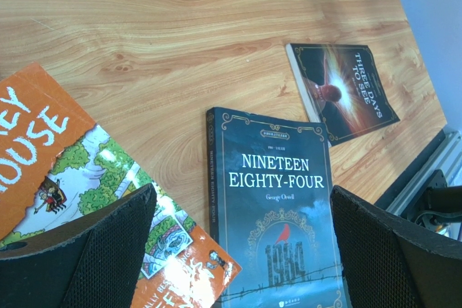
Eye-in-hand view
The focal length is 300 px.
Question: Which image half, right or left, should the arm drop a lid in so it is on the other side from the cover at x=334, y=68?
Answer: left

Question: To push the orange book at x=39, y=167 toward the gripper, which side of it should your hand go on, right or left, as seen from the camera?
Answer: left

